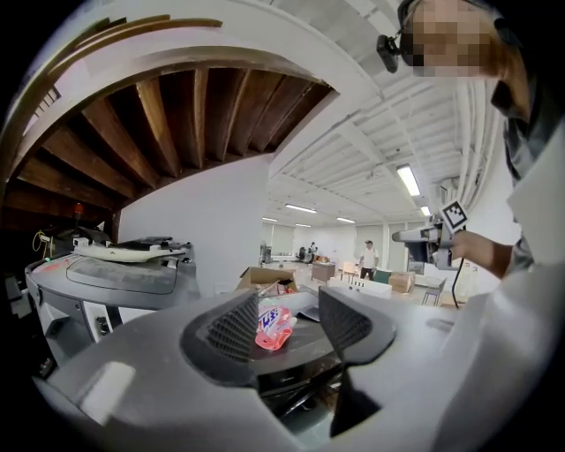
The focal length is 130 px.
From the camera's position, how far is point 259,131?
4.196 ft

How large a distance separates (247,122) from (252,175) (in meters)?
0.751

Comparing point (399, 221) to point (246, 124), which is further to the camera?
point (399, 221)

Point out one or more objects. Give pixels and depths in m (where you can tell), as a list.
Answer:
- stair underside (177, 124): 0.632 m
- ceiling strip light (408, 180)

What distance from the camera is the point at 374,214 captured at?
4.358 m

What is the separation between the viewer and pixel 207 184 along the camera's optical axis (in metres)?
1.376

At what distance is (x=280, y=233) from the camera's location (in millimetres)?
6028

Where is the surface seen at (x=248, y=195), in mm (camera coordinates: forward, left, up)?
(1665, 468, 371)

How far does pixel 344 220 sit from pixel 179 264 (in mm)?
5461

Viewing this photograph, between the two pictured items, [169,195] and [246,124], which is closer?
[246,124]

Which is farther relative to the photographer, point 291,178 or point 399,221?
point 399,221

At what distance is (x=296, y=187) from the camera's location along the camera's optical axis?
289.5 cm

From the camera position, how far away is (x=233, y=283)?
59.29 inches

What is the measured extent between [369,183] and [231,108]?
283.2cm

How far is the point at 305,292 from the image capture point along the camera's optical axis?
2.993 ft

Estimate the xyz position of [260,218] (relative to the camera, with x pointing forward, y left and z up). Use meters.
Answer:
(1.768, 0.321, 0.077)

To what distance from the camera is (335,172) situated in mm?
2357

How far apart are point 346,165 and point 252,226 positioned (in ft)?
6.063
